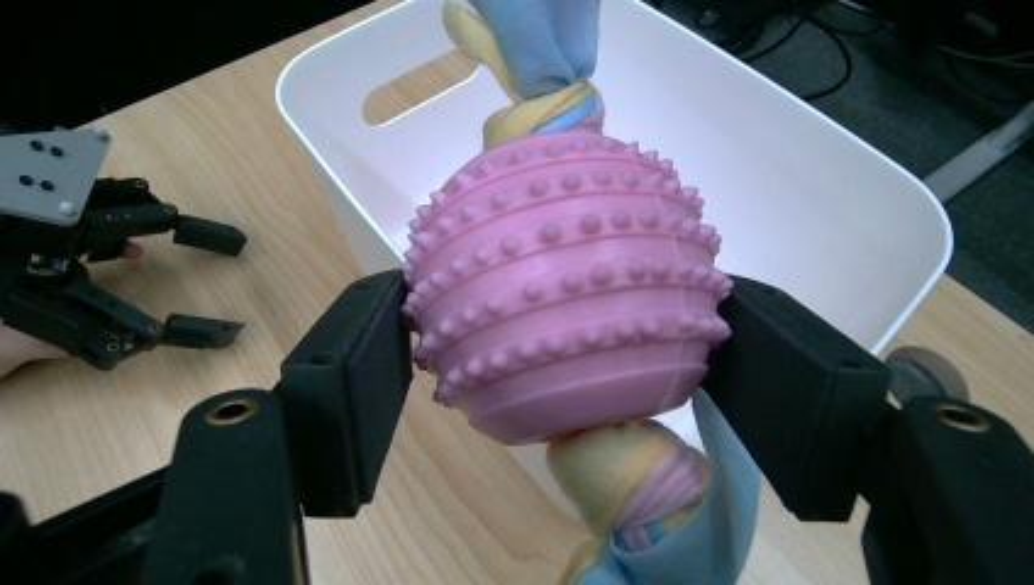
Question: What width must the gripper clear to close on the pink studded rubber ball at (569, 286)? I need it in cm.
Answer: 5.3

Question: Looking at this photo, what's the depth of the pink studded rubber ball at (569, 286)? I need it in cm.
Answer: 7.6

